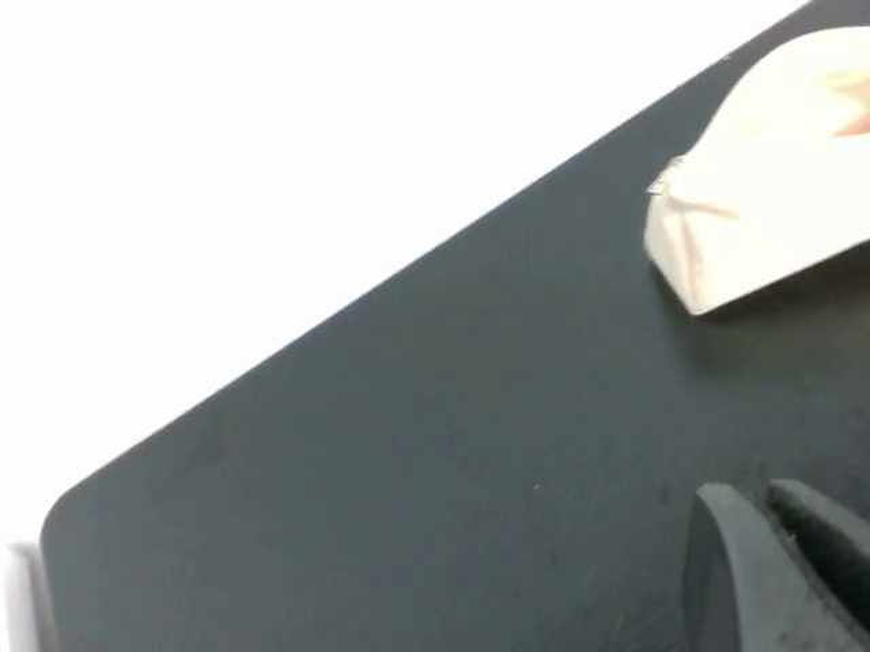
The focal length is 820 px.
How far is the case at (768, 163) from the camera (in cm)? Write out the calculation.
True span ≈ 10.5 cm
Endpoints: (734, 86), (814, 264)
Span in the image = sqrt((814 - 734)^2 + (264 - 86)^2) = 195 px
Distance = focal length * true span / span in the image = 820 * 10.5 / 195 = 44.2 cm
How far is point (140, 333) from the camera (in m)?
0.590
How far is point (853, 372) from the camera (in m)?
0.450
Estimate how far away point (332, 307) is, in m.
0.636
